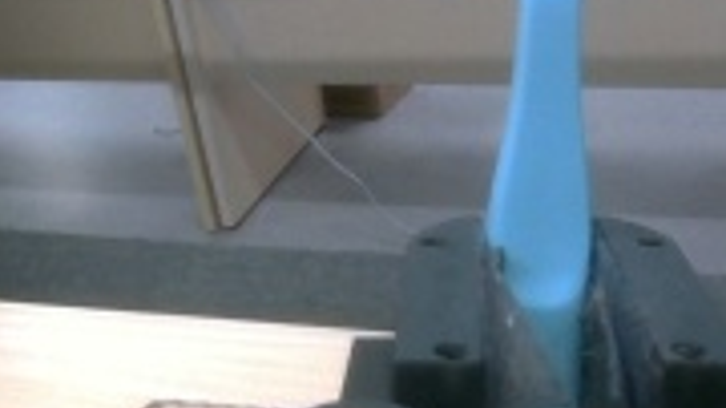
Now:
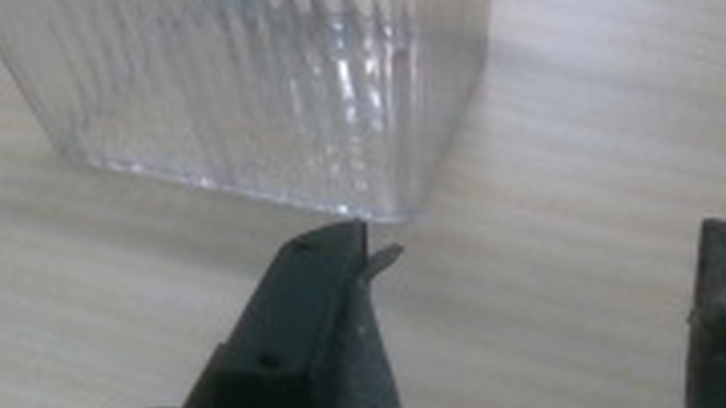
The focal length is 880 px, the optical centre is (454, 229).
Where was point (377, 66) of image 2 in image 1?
out of view
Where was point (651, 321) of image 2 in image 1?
out of view
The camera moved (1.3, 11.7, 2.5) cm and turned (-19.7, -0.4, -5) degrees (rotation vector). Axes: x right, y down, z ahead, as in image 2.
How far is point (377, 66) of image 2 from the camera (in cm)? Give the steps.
In image 1: out of view, so can't triangulate
Depth ≈ 17.7 cm
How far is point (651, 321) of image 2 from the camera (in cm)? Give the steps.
In image 1: out of view, so can't triangulate
Depth ≈ 19.7 cm
